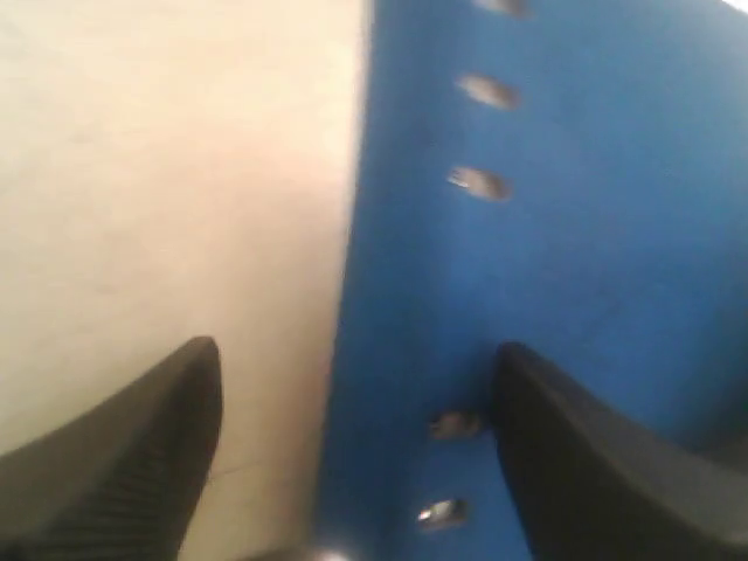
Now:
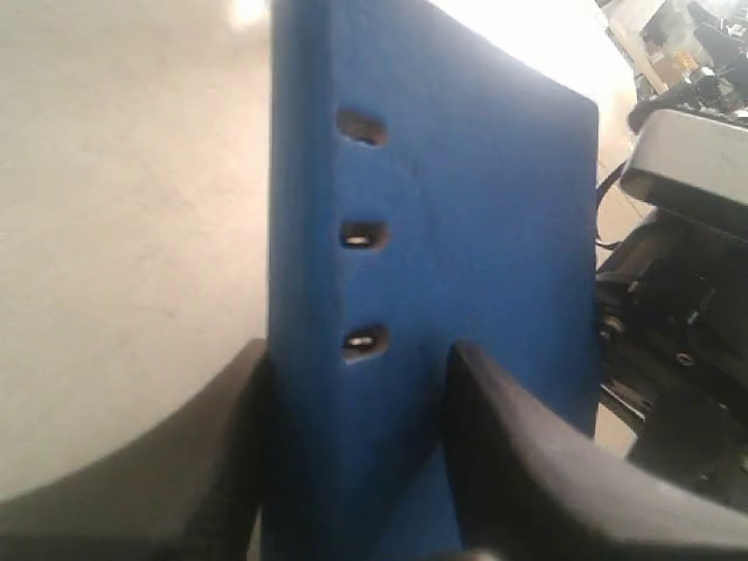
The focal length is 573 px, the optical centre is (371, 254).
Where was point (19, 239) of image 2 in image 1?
[281, 106]
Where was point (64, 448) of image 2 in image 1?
[286, 316]
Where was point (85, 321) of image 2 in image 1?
[319, 205]
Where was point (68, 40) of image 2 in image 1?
out of view
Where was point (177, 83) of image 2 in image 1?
out of view
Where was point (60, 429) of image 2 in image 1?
[285, 298]
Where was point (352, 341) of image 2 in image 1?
moved
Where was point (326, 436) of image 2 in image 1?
on the gripper
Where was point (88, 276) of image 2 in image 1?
[328, 162]
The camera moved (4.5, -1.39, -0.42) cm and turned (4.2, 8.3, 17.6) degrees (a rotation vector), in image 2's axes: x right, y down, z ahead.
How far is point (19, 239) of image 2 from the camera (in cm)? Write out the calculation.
In image 1: (281, 106)
Lens distortion: small
With the camera's turn undone = (281, 106) rotated by (-4.2, -8.3, -17.6) degrees = (161, 192)
Parallax in x = 161 - 19 = 142 px
Pixels from centre = 161 - 371 = -210 px
Depth = (focal length * move right - pixels from centre * move ahead) / parallax = (573 * 4.5 - (-210) * (-0.42)) / 142 = (2578.5 - 88.2) / 142 = 2490.3 / 142 = 17.5 cm
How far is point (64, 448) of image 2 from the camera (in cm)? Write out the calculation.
In image 1: (286, 316)
Lens distortion: small
With the camera's turn undone = (286, 316) rotated by (-4.2, -8.3, -17.6) degrees = (229, 398)
Parallax in x = 229 - 64 = 165 px
Pixels from centre = 229 - 371 = -142 px
Depth = (focal length * move right - pixels from centre * move ahead) / parallax = (573 * 4.5 - (-142) * (-0.42)) / 165 = (2578.5 - 59.64) / 165 = 2518.86 / 165 = 15.3 cm
